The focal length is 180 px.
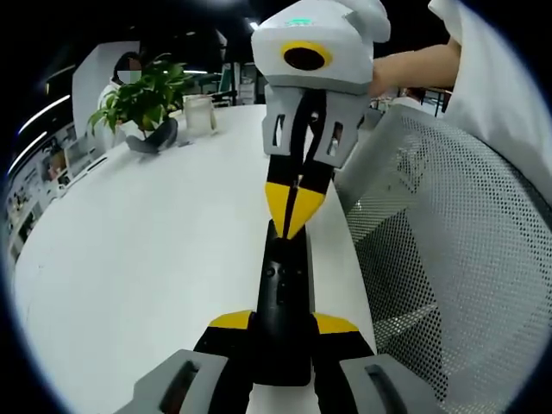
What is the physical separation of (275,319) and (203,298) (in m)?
0.071

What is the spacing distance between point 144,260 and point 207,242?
0.262 feet

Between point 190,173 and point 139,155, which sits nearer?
point 190,173

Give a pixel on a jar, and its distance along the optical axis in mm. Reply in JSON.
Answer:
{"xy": [200, 115], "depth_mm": 428}

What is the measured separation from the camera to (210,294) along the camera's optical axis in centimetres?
13.7

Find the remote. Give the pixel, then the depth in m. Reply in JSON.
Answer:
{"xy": [285, 297], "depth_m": 0.115}

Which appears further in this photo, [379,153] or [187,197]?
[187,197]

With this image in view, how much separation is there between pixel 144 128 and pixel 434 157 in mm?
686

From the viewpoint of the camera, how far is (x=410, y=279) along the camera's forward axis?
0.501 ft

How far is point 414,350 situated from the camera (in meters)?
0.107

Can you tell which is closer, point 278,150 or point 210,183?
point 278,150

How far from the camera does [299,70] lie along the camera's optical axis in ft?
0.287

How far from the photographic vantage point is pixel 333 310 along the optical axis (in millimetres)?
131

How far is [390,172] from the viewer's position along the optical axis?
0.675 ft

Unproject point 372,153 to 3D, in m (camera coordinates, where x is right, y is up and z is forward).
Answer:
(0.122, 0.099, 0.223)

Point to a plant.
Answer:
[143, 99]

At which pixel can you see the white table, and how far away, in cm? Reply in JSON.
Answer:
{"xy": [147, 250], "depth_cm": 16.3}

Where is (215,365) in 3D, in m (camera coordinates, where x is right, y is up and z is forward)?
(-0.028, -0.056, 0.052)

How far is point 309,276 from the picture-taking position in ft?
0.508

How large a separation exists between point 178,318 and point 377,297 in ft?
0.696

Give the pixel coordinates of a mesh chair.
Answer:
(448, 259)

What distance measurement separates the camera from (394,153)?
19.7 centimetres
